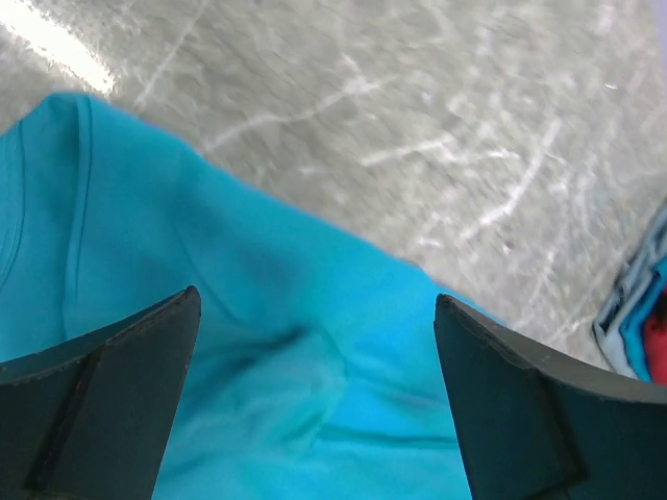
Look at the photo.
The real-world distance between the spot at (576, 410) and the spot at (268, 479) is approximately 0.27m.
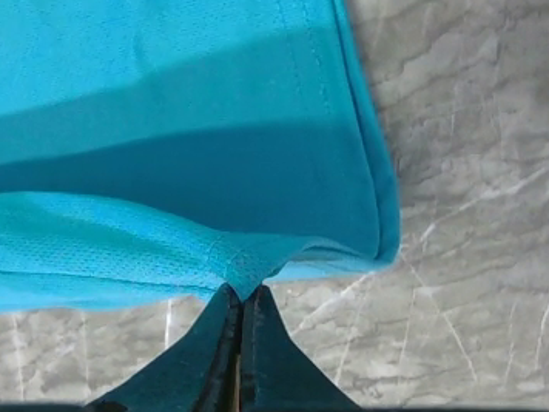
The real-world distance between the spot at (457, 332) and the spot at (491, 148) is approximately 0.08m.
